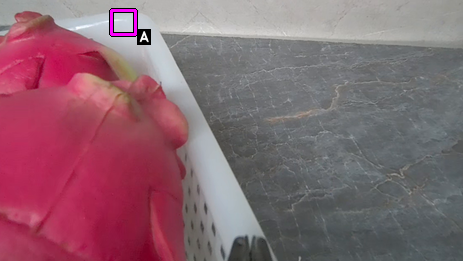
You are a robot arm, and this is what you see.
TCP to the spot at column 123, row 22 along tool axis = 0.142 meters.
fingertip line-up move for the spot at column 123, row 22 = 0.098 meters left, 0.036 meters up.
